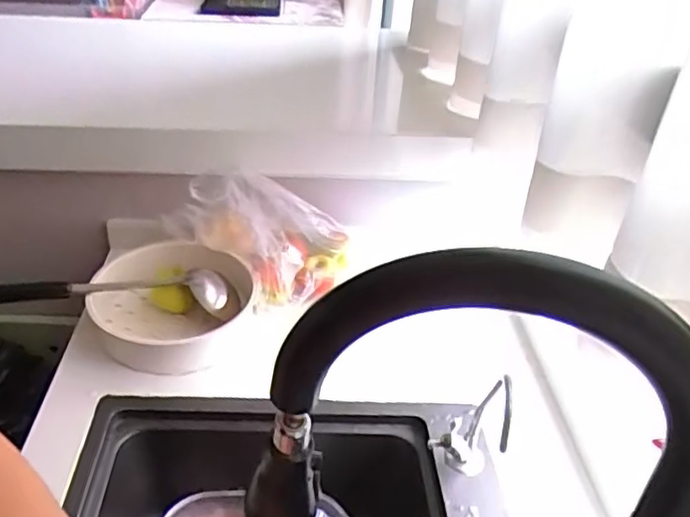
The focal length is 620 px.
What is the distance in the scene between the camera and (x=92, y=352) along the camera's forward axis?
0.792m

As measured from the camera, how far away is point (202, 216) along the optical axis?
85.0 centimetres

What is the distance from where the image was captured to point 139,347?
30.02 inches

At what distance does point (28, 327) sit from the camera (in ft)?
3.508

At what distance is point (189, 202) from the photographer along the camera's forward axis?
2.838 feet

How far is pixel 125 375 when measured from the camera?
2.622 feet

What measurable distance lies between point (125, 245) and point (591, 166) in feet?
2.258

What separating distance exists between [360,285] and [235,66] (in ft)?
5.472

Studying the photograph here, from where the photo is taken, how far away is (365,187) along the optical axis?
0.918 m

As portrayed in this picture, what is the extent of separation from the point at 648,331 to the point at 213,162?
672 millimetres

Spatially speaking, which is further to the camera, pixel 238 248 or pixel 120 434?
pixel 238 248

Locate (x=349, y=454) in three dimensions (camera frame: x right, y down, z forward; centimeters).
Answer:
(0.5, 24.2, 77.2)

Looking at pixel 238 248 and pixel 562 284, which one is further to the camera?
pixel 238 248

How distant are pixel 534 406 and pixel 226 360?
16.39 inches

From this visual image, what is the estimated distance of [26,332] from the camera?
1.069m

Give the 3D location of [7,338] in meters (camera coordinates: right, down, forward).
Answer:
(-0.604, 0.142, 1.080)

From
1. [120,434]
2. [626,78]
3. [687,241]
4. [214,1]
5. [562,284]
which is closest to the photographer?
[562,284]

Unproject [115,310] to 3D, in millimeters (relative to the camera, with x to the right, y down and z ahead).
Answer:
(-329, 74, 877)

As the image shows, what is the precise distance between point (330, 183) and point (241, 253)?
0.566 ft

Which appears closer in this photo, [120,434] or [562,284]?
[562,284]

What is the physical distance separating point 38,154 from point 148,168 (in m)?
0.153

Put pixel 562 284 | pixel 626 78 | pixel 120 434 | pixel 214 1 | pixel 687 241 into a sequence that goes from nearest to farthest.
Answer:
1. pixel 562 284
2. pixel 687 241
3. pixel 626 78
4. pixel 120 434
5. pixel 214 1

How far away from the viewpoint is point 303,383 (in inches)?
12.77
